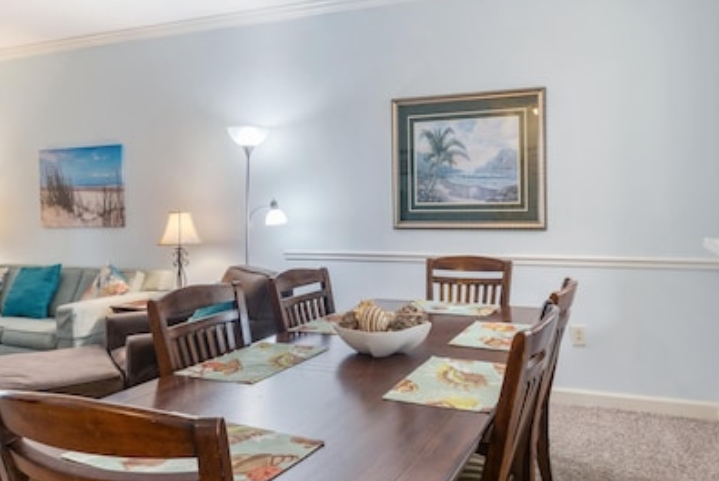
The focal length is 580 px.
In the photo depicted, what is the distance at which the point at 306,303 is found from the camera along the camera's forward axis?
2.60 m

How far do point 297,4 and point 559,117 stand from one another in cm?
198

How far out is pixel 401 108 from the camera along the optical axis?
381cm

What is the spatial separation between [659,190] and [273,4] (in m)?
2.82

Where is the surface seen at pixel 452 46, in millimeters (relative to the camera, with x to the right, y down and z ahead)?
(597, -1240, 3653)

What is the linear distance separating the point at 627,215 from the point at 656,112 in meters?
0.60

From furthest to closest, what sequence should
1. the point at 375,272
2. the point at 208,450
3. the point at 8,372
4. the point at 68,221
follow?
the point at 68,221 > the point at 375,272 > the point at 8,372 > the point at 208,450

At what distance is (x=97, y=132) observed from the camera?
5.03 metres

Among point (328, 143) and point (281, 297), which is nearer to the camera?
point (281, 297)

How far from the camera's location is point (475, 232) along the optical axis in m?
3.66

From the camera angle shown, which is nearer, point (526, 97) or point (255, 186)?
point (526, 97)

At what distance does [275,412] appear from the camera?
140 cm

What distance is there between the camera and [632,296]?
3.29 metres

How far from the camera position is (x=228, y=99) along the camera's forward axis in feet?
14.6

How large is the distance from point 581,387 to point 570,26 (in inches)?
84.1

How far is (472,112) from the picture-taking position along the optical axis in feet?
11.8

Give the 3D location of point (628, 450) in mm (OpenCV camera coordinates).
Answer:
(1297, 1007, 2774)

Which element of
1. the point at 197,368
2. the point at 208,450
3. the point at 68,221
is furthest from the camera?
the point at 68,221

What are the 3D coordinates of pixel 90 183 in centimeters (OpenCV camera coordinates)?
(-226, -49, 508)

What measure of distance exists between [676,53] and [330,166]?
2252 millimetres

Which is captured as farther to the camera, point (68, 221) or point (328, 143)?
point (68, 221)

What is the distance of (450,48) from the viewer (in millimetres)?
3660

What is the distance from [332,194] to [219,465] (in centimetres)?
338
